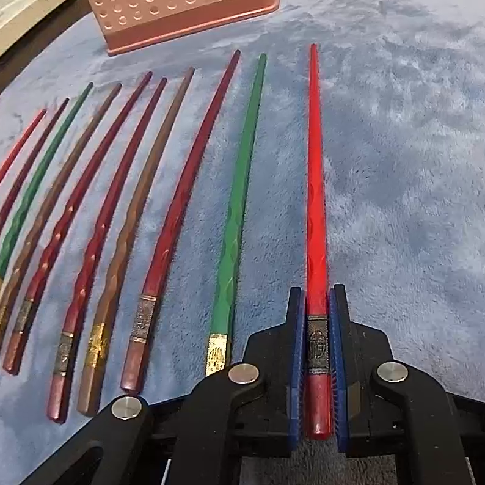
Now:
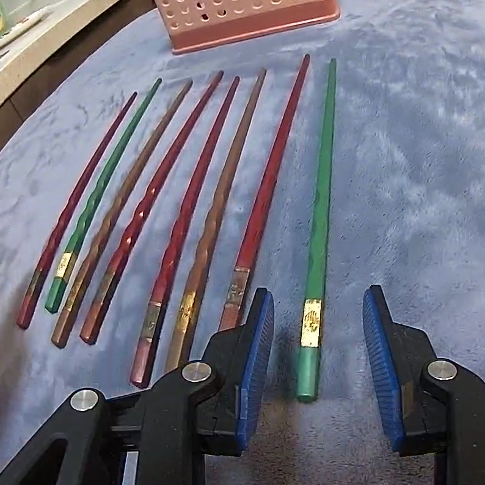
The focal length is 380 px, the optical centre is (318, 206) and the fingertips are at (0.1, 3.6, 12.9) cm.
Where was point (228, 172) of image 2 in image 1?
[144, 185]
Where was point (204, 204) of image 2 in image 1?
[118, 223]
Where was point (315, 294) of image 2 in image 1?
[220, 328]
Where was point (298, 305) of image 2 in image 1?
[205, 339]
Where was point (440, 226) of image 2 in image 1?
[366, 245]
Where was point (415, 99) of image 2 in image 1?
[347, 96]
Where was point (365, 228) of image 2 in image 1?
[281, 248]
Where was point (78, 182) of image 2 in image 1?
[6, 198]
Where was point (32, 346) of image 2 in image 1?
out of view
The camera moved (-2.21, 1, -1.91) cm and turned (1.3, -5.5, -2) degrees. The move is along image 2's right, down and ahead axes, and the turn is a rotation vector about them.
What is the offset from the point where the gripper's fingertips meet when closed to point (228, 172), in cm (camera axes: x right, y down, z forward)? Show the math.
Match in image 1: (144, 185)
Lens distortion: too large to triangulate
Depth by eye ≈ 21.1 cm
Right of the camera = (x - centre x) × depth / focal length = (228 - 318) × 21.1 / 380 = -5.0 cm
Down from the camera = (y - centre y) × depth / focal length = (172 - 206) × 21.1 / 380 = -1.9 cm
From the fingertips = (right, down, depth) - fingertips = (-5.0, -1.9, 21.1) - (0.1, 3.6, 12.9) = (-5.1, -5.5, 8.2) cm
Between the fingers? no
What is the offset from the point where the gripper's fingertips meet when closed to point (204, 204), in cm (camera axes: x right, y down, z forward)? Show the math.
Match in image 1: (118, 223)
Lens distortion: too large to triangulate
Depth by eye ≈ 20.0 cm
Right of the camera ≈ -6.2 cm
Down from the camera ≈ -0.1 cm
From the fingertips = (right, down, depth) - fingertips = (-6.2, -0.1, 20.0) - (0.1, 3.6, 12.9) = (-6.3, -3.7, 7.1) cm
Between the fingers? no
